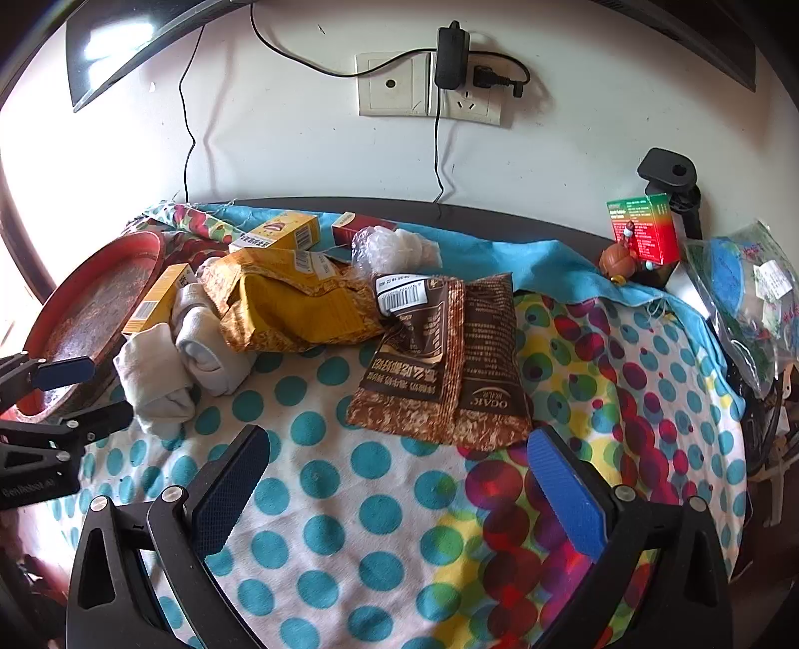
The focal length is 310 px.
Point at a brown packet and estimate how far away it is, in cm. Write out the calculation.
Pixel: (398, 397)
Opposite edges: (436, 277), (439, 443)
Span in pixels = √((439 − 436)² + (443 − 277)²) = 166 px
Actual span ≈ 10.4 cm
Distance = focal length × actual span / span in pixels = 310 × 10.4 / 166 = 19.4 cm
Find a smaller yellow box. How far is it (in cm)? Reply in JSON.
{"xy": [154, 309], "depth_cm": 19.0}
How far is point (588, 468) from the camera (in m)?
0.073
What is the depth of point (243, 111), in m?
0.303
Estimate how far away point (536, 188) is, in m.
0.330
